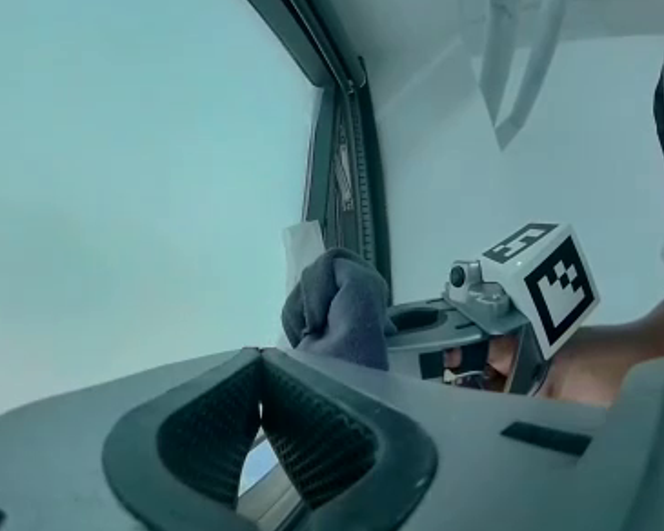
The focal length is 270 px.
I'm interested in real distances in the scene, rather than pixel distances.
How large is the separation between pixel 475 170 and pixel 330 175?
309 millimetres

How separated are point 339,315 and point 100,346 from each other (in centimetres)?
24.4

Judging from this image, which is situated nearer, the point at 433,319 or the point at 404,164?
the point at 433,319

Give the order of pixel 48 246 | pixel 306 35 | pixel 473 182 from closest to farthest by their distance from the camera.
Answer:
pixel 48 246 → pixel 306 35 → pixel 473 182

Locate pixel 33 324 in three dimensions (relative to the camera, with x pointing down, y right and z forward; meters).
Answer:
(0.066, -0.245, 0.149)

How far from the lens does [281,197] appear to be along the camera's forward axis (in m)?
0.503

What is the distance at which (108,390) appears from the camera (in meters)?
0.063

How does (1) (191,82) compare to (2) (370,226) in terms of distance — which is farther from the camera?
(2) (370,226)

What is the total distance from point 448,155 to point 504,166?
0.118 metres

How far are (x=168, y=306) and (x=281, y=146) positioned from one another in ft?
1.155

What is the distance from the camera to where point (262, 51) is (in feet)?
1.258

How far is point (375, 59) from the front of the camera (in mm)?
615

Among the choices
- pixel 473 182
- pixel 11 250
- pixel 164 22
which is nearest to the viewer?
pixel 11 250

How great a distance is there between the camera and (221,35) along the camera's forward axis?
0.288 m

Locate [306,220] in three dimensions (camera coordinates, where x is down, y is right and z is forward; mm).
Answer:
(-95, -53, 583)

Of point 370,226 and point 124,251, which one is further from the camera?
point 370,226

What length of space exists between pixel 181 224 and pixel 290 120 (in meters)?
0.338

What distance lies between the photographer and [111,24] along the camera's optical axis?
0.482 ft

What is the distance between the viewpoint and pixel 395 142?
604 millimetres

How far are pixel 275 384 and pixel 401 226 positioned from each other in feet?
1.790

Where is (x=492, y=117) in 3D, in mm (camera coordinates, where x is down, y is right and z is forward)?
(-297, 361, 526)

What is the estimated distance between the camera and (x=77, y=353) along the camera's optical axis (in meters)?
0.192

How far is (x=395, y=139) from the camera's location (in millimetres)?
604
